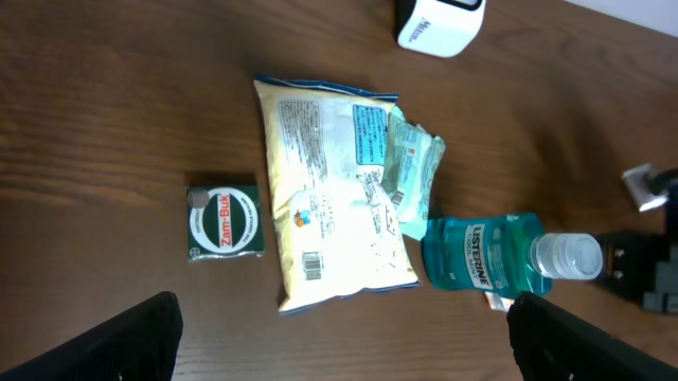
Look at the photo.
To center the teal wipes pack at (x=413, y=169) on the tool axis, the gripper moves 7.4 cm to the right and 6.5 cm down.
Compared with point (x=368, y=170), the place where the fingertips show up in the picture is lower.
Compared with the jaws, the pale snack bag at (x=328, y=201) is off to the left.
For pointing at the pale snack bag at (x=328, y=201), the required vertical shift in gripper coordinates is down.
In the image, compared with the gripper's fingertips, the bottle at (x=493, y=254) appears higher.
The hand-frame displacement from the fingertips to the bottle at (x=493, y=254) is 12.7 cm to the right, 10.2 cm down and 16.5 cm forward.
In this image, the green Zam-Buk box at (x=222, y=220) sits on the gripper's left.
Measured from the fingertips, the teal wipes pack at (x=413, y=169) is 27.7 cm away.
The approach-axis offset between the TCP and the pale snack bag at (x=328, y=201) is 20.0 cm.
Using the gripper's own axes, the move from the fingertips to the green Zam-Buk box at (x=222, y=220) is 10.0 cm to the left, 7.8 cm down and 17.9 cm forward.
